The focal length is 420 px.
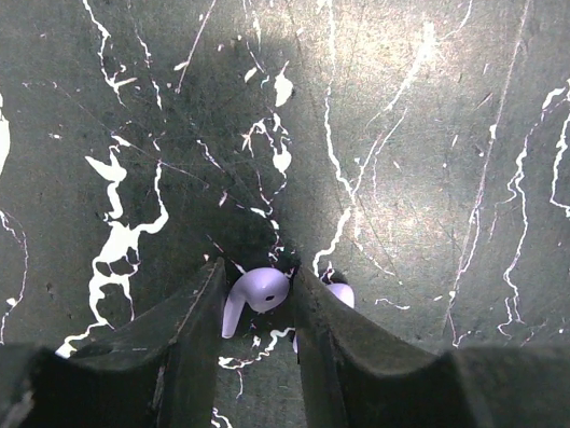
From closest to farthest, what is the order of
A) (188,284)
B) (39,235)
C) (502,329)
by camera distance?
(188,284)
(39,235)
(502,329)

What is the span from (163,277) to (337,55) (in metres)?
0.095

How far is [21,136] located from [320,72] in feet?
0.322

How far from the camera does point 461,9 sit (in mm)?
128

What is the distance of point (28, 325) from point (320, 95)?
0.135 meters

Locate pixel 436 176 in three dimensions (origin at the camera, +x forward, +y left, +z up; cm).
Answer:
(14.3, -5.0, 1.3)

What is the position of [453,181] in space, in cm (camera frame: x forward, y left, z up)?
(14.4, -5.6, 1.1)

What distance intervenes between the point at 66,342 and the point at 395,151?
13.9 cm

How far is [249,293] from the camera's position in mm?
147

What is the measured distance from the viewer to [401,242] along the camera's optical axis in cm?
15.0

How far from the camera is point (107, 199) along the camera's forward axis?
0.140 m

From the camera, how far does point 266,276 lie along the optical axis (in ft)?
0.482

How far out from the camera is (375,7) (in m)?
0.126

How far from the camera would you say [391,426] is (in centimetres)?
5.0

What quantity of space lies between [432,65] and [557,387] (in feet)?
0.387

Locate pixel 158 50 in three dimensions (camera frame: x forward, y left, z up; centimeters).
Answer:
(12.7, 3.8, 5.0)

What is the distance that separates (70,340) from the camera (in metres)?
0.155

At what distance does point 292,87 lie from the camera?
0.132 metres

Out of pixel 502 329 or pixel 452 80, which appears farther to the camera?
pixel 502 329

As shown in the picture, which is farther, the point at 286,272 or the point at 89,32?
the point at 286,272

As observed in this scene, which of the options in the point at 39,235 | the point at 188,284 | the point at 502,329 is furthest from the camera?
the point at 502,329

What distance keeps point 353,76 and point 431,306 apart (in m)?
0.088
